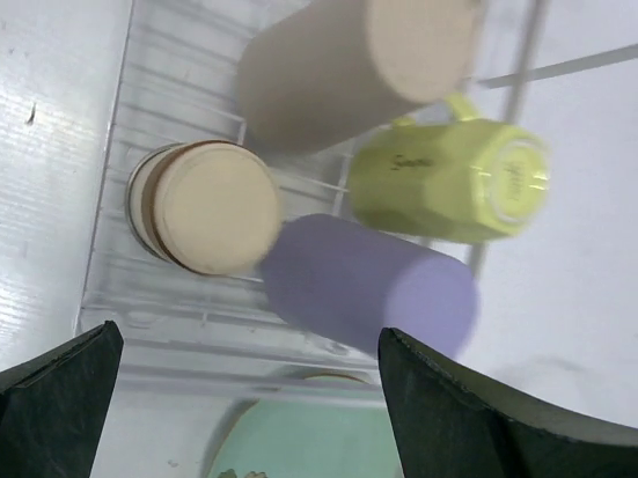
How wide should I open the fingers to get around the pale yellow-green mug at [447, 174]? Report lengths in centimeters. 8.7 centimeters
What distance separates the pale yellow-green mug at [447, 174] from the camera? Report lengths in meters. 0.255 meters
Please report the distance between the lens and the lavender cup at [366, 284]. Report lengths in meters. 0.230 meters
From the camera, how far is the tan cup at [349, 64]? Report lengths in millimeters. 201 millimeters
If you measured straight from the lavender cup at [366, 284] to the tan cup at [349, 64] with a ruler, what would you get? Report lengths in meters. 0.104 meters
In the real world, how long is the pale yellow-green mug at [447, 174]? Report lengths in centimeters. 12.3 centimeters
